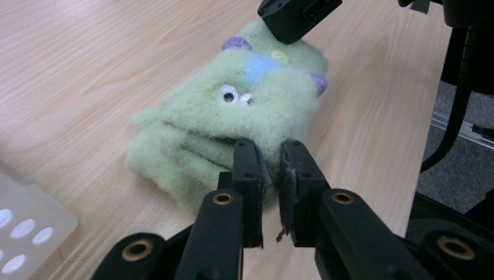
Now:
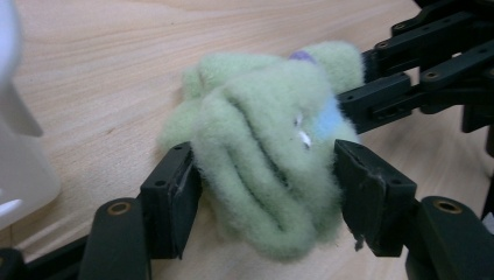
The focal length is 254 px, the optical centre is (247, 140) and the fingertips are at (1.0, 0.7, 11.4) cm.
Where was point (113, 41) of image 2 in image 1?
[86, 122]
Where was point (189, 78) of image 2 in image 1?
[138, 120]
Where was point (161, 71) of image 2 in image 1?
[121, 127]
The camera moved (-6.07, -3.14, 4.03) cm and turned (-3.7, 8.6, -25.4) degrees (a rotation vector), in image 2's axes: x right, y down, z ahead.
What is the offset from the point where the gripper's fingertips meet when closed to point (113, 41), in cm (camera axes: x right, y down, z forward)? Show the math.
In image 1: (86, 122)
Lens distortion: small
Corrected for the turn = (86, 122) rotated by (3.7, -8.6, 25.4) degrees = (56, 18)
Disparity in x = 56 - 113 = -57 px
Pixels from centre = 56 - 247 = -191 px
Depth = (focal length * move right - pixels from centre * move ahead) / disparity = (254 * (-6.07) - (-191) * 4.03) / (-57) = (-1541.78 - (-769.73)) / (-57) = -772.05 / (-57) = 13.5 cm
Right of the camera = (x - centre x) * depth / focal length = (113 - 247) * 13.5 / 254 = -7.1 cm
Down from the camera = (y - centre y) * depth / focal length = (41 - 140) * 13.5 / 254 = -5.3 cm
From the fingertips = (right, down, depth) - fingertips = (-7.1, -5.3, 13.5) - (1.0, 0.7, 11.4) = (-8.1, -6.0, 2.1) cm
Would the fingertips close on that exact spot? no
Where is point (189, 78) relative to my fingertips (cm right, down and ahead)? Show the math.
In image 1: (138, 120)
Lens distortion: small
Corrected for the turn = (138, 120) rotated by (3.7, -8.6, 25.4) degrees = (114, 44)
Disparity in x = 114 - 189 = -75 px
Pixels from centre = 114 - 247 = -133 px
Depth = (focal length * move right - pixels from centre * move ahead) / disparity = (254 * (-6.07) - (-133) * 4.03) / (-75) = (-1541.78 - (-535.99)) / (-75) = -1005.79 / (-75) = 13.4 cm
Right of the camera = (x - centre x) * depth / focal length = (189 - 247) * 13.4 / 254 = -3.1 cm
Down from the camera = (y - centre y) * depth / focal length = (78 - 140) * 13.4 / 254 = -3.3 cm
From the fingertips = (right, down, depth) - fingertips = (-3.1, -3.3, 13.4) - (1.0, 0.7, 11.4) = (-4.1, -4.0, 2.0) cm
Would the fingertips close on that exact spot? no
